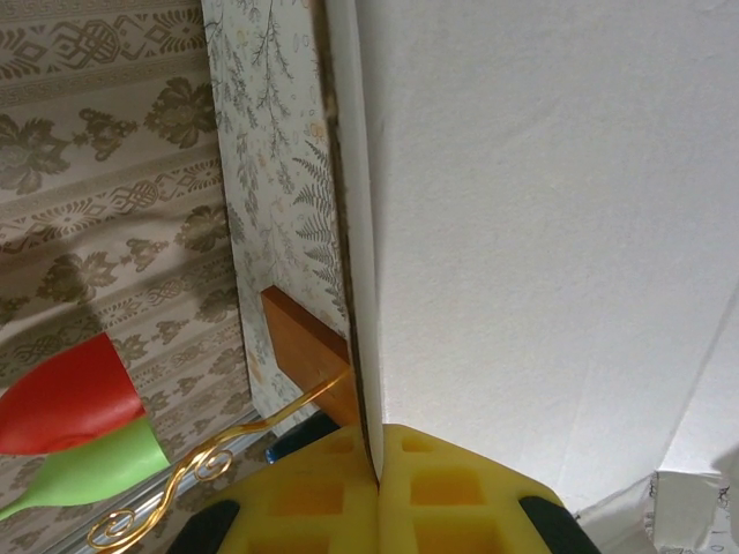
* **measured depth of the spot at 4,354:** 438 millimetres
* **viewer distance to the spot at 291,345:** 483 millimetres
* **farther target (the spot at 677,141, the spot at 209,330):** the spot at 209,330
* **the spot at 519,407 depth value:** 115 millimetres
